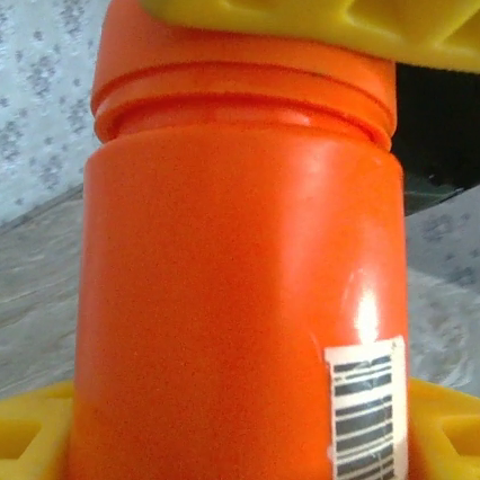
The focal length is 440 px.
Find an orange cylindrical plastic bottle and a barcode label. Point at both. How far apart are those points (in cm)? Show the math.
Orange cylindrical plastic bottle: pixel (243, 281), depth ≈ 5.1 cm
Barcode label: pixel (369, 398), depth ≈ 5.5 cm
Gap in the image plane ≈ 2.2 cm
Depth gap = 5.5 - 5.1 = 0.4 cm
Distance = sqrt(gap in the image plane^2 + depth gap^2) = sqrt(2.2^2 + 0.4^2) = 2.2 cm
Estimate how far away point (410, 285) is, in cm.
55.3
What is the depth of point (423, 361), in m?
0.449
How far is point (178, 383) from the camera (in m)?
0.051
